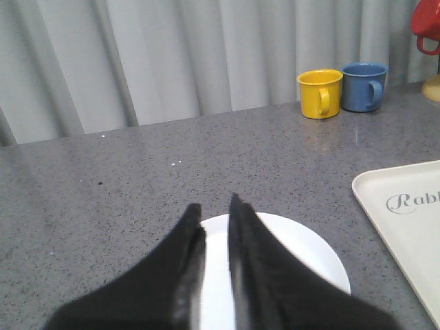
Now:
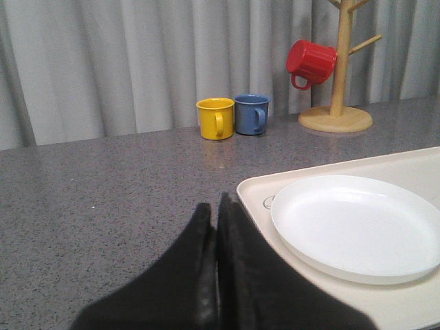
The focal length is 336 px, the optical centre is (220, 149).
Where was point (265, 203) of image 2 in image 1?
[388, 204]
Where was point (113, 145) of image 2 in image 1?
[209, 125]
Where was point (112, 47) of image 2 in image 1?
[206, 21]
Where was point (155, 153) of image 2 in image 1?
[252, 135]
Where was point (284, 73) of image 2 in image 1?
[405, 33]
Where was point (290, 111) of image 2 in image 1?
[410, 79]
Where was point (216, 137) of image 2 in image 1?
[320, 115]
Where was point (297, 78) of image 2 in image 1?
[425, 40]
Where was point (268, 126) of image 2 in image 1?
[383, 101]
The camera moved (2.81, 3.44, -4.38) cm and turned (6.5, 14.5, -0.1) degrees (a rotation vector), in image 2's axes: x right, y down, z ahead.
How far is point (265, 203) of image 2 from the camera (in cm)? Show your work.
In image 1: (388, 204)
Lens distortion: small
Corrected for the turn = (388, 204) rotated by (-6.5, -14.5, 0.1) degrees = (294, 238)
Disparity in y = 238 − 203 = 35 px
Pixels from centre = 238 − 149 = 89 px
Depth = (focal length × move down − pixels from centre × move ahead) ÷ disparity = (336 × 3.44 − 89 × (-4.38)) ÷ 35 = (1155.84 − (-389.82)) ÷ 35 = 1545.66 ÷ 35 = 44.2 cm
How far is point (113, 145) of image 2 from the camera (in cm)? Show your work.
In image 1: (209, 125)
Lens distortion: small
Corrected for the turn = (209, 125) rotated by (-6.5, -14.5, 0.1) degrees = (121, 163)
Disparity in y = 163 − 145 = 18 px
Pixels from centre = 163 − 149 = 14 px
Depth = (focal length × move down − pixels from centre × move ahead) ÷ disparity = (336 × 3.44 − 14 × (-4.38)) ÷ 18 = (1155.84 − (-61.32)) ÷ 18 = 1217.16 ÷ 18 = 67.6 cm
